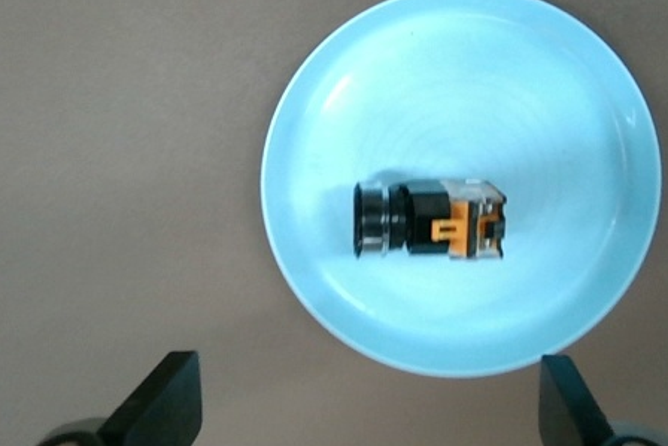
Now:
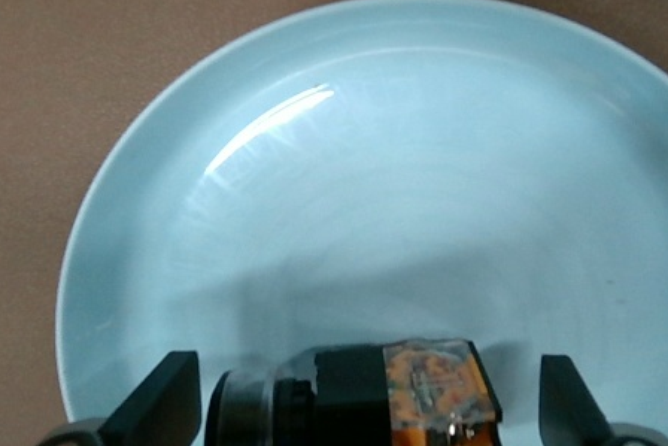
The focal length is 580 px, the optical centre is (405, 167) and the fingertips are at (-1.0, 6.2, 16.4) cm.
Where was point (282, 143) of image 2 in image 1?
[389, 63]
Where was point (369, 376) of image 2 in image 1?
[435, 185]
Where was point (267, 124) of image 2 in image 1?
[380, 53]
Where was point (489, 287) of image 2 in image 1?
[497, 149]
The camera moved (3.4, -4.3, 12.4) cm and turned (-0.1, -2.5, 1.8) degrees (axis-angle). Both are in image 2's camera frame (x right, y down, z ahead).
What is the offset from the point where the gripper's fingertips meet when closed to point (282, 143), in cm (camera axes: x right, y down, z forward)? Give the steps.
In image 1: (389, 63)
Lens distortion: small
With the camera's turn undone = (389, 63) rotated by (0.1, 2.5, -1.8) degrees = (411, 62)
Disparity in x = 411 - 282 = 129 px
Pixels from centre = 411 - 405 = 6 px
Depth = (focal length * move right - pixels from centre * move ahead) / disparity = (580 * 3.4 - 6 * 12.4) / 129 = (1972 - 74.4) / 129 = 1897.6 / 129 = 14.7 cm
Right of the camera = (x - centre x) * depth / focal length = (282 - 405) * 14.7 / 580 = -3.1 cm
Down from the camera = (y - centre y) * depth / focal length = (143 - 167) * 14.7 / 580 = -0.6 cm
Offset = (right, down, depth) - fingertips = (-3.1, -0.6, 14.7) - (-1.0, 6.2, 16.4) = (-2.1, -6.8, -1.7) cm
Would closing now pinch that exact spot? no
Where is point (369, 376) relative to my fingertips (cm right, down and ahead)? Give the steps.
In image 1: (435, 185)
Lens distortion: small
With the camera's turn undone = (435, 185) rotated by (0.1, 2.5, -1.8) degrees = (461, 183)
Disparity in y = 183 - 376 = -193 px
Pixels from centre = 183 - 167 = 16 px
Depth = (focal length * move down - pixels from centre * move ahead) / disparity = (580 * (-4.3) - 16 * 12.4) / (-193) = (-2494 - 198.4) / (-193) = -2692.4 / (-193) = 14.0 cm
Right of the camera = (x - centre x) * depth / focal length = (369 - 405) * 14.0 / 580 = -0.9 cm
Down from the camera = (y - centre y) * depth / focal length = (376 - 167) * 14.0 / 580 = 5.0 cm
Offset = (right, down, depth) - fingertips = (-0.9, 5.0, 14.0) - (-1.0, 6.2, 16.4) = (0.1, -1.2, -2.4) cm
Would closing now pinch that exact spot? maybe
